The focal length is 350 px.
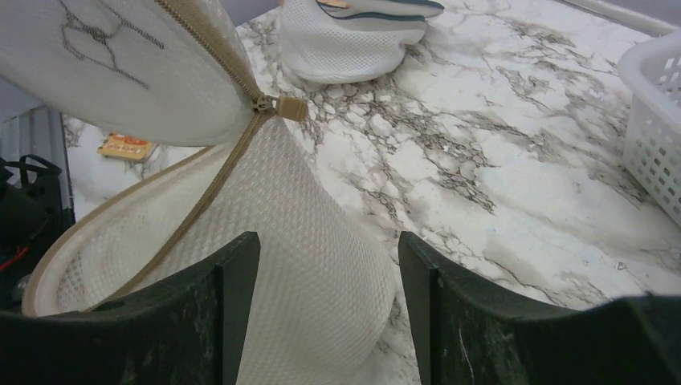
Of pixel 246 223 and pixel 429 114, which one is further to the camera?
pixel 429 114

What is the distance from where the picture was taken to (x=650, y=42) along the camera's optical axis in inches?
10.44

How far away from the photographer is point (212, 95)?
0.436ft

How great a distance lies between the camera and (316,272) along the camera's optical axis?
7.20 inches

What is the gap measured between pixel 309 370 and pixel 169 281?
154 millimetres

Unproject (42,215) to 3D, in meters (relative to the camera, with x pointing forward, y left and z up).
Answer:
(0.406, 0.354, -0.024)

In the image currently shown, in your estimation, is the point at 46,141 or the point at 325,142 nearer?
the point at 325,142

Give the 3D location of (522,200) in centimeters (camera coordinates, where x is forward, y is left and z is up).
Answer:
(32.5, -16.8, -0.6)

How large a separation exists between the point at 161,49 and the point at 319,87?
372mm

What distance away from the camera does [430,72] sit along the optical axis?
454 mm

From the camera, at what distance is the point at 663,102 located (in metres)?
0.230

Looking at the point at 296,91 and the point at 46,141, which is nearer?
the point at 296,91

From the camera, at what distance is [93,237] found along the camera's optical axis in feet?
0.576

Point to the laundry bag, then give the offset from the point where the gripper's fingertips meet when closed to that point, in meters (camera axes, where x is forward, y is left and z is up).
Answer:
[321,233], offset (0.035, 0.004, -0.002)

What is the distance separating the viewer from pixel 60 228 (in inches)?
16.11

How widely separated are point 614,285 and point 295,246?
259 mm

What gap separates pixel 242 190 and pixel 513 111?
350mm

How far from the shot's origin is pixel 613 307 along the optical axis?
3.7 centimetres
